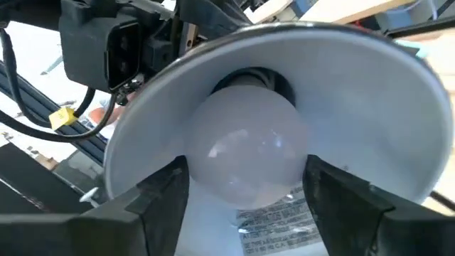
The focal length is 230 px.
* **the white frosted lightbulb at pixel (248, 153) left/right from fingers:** 2 mm left.
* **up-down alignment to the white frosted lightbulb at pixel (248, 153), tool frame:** 12 mm up.
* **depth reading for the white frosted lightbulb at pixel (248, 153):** 94 mm.
